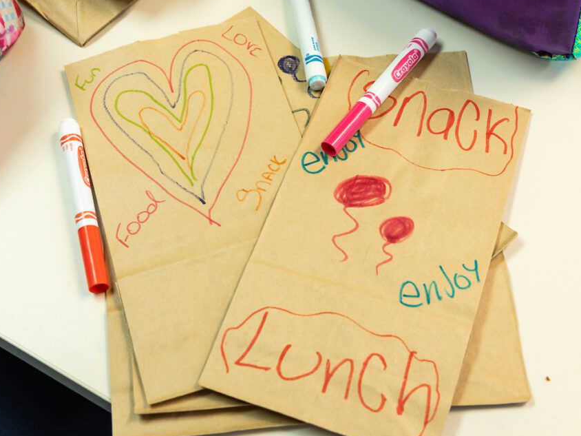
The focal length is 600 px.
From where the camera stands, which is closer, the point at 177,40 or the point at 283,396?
the point at 283,396

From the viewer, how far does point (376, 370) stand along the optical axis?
42 centimetres

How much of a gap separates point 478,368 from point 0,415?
0.70 meters

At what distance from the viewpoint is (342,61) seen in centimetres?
57

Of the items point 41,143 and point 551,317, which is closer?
point 551,317

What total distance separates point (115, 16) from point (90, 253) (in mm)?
276

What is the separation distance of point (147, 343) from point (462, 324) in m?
0.23

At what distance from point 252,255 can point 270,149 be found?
0.11m

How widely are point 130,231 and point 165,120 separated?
11 centimetres

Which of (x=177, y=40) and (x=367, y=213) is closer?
(x=367, y=213)

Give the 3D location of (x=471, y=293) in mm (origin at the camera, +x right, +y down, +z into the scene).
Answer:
(137, 57, 452)

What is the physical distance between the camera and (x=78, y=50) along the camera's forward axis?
60 cm

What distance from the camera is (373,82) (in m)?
0.55

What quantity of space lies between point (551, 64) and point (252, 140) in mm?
307

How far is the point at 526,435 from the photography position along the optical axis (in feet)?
1.37

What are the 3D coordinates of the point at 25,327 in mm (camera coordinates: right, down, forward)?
(-206, 85, 470)

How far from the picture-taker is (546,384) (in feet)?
1.43

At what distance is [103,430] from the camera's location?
2.74 ft

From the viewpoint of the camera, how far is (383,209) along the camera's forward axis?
19.2 inches

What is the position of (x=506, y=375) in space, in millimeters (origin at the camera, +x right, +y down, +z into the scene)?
(156, 114, 433)

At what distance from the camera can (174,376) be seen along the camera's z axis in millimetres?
431
